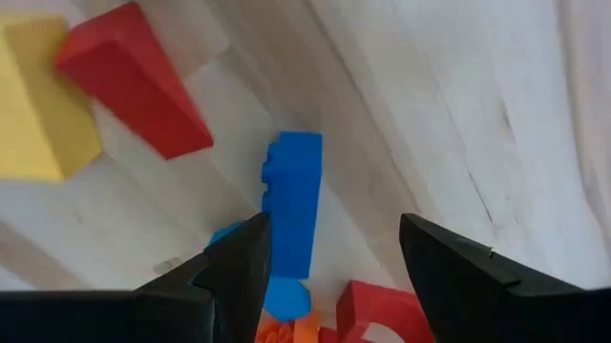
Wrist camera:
**If the red block at (113, 58) gets towed away from the middle of the image, which side goes last, right or left? Format: JSON**
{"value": "right"}

**Suppose the yellow brick at (50, 138) slid a tiny bit right within the picture. Would its on-screen distance from the blue block at (291, 171) grow? Format: JSON**
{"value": "no"}

**To bring the red block at (113, 58) toward the blue block at (291, 171), should the gripper drag it rightward in the image? Format: JSON**
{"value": "yes"}

**In pixel coordinates where y counts downward from the top row, which of the yellow brick at (50, 138) or the red block at (113, 58) has the larger y value? Format: JSON**
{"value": "the yellow brick"}

**To push the yellow brick at (50, 138) aside, should the gripper travel along the right or left part of the frame? Format: JSON**
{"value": "left"}

